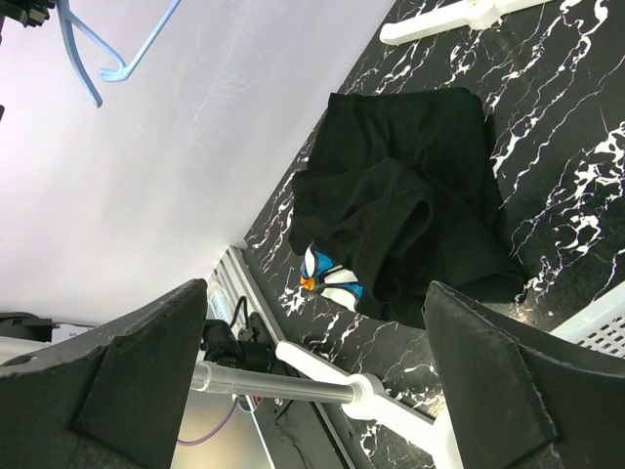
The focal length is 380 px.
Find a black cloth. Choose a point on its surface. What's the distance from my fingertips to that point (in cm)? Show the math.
Where the fingertips would meet: pixel (311, 288), depth ≈ 14.9 cm
Black cloth: pixel (397, 199), depth ≈ 39.5 cm
Forward = object depth - fingertip depth = 39.5 - 14.9 = 24.6 cm
Right of the fingertips ≈ 8.6 cm
Down from the fingertips ≈ -5.9 cm
Straight-line distance = sqrt(forward^2 + right^2 + down^2) = sqrt(24.6^2 + 8.6^2 + (-5.9)^2) = 26.7 cm
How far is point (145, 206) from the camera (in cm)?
76.4
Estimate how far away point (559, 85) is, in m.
0.455
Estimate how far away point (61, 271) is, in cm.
76.2
